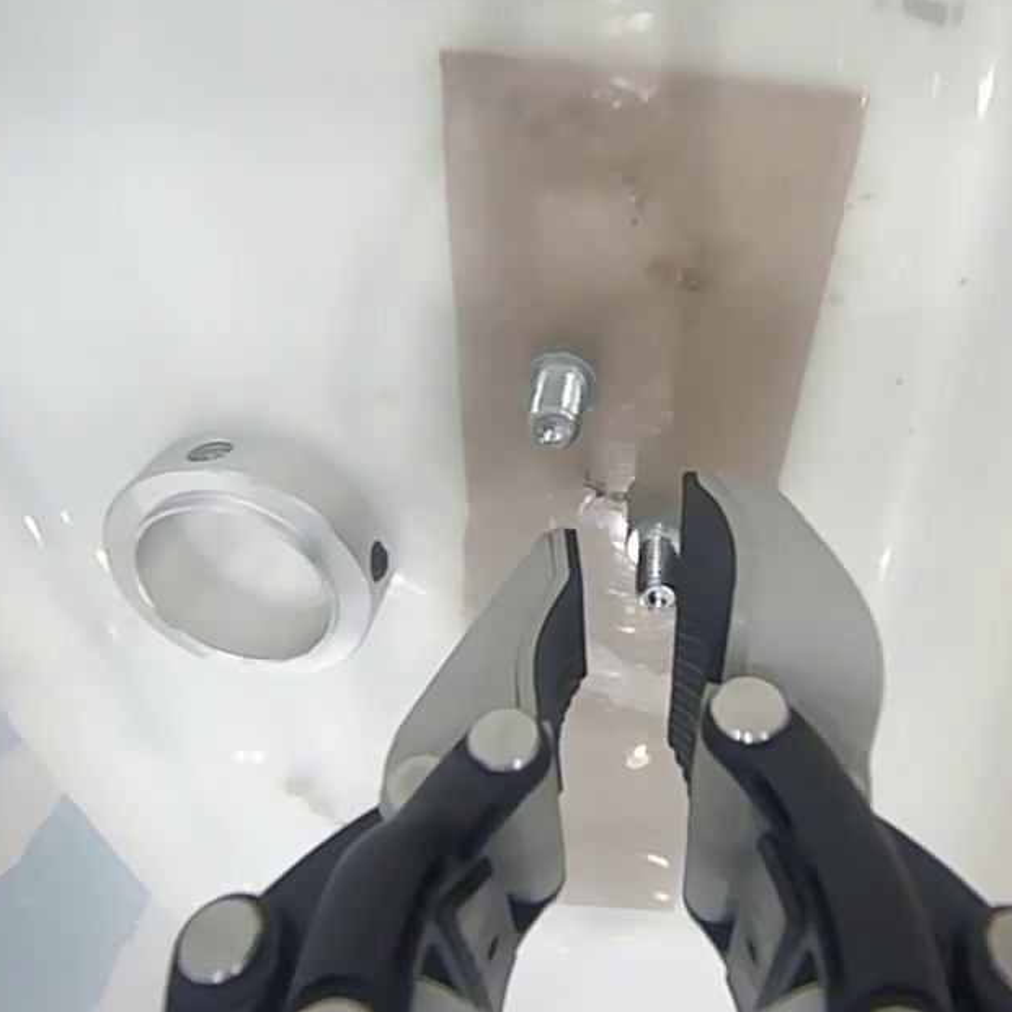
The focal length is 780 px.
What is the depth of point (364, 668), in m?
0.175
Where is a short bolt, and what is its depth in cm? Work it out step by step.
Location: (554, 397)
Edges: (562, 350), (562, 448)
Apparent size = 448 − 350 = 98 px
Physical size ≈ 1.7 cm
Distance from the camera = focal length × physical size / apparent size = 780 × 1.7 / 98 = 13.5 cm
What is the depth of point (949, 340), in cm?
13.2
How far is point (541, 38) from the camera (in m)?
0.105
